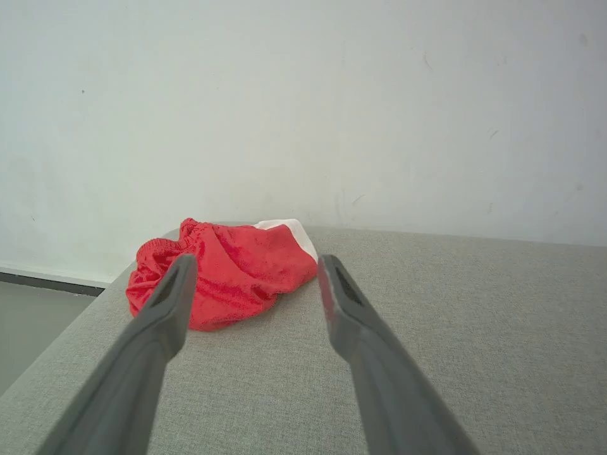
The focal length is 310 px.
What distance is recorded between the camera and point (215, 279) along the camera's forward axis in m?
0.294

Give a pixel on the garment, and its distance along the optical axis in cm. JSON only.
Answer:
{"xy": [228, 279], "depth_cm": 29.3}

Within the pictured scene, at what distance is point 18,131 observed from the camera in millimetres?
673

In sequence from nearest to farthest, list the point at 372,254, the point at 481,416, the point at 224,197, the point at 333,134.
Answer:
the point at 481,416 < the point at 372,254 < the point at 333,134 < the point at 224,197

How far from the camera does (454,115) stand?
526mm

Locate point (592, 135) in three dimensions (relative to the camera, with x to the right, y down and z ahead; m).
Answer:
(0.440, -0.141, 0.506)

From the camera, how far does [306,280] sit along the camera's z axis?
347mm

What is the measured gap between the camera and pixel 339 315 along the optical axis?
8.4cm

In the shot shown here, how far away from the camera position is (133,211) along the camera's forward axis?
2.404 feet

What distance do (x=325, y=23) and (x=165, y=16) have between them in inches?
10.89

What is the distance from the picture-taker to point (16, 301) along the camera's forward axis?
0.919m

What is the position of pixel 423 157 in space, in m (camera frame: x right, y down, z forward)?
(0.204, -0.120, 0.563)

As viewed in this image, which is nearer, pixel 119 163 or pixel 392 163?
pixel 392 163

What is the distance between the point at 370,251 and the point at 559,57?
39.2cm

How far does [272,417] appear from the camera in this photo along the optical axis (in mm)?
224

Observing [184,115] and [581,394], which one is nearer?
[581,394]

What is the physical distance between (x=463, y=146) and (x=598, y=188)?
226 mm

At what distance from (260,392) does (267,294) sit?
0.090 meters
